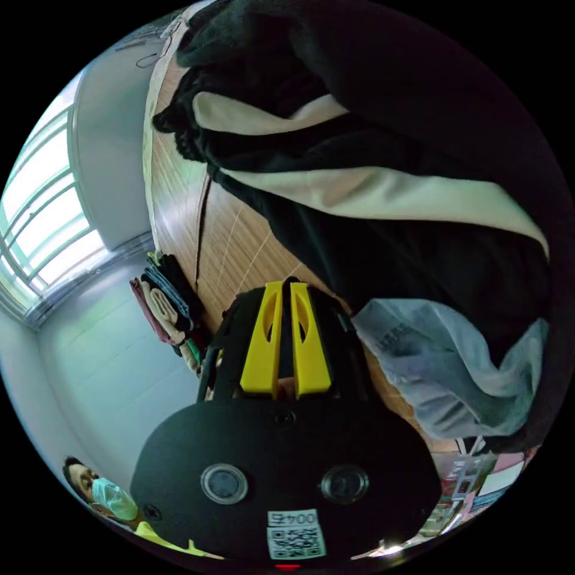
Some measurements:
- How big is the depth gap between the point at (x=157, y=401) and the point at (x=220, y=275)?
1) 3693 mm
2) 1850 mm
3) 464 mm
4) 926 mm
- 4
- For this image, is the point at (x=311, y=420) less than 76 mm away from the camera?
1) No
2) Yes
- 2
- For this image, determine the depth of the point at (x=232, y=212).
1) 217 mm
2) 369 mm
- 1
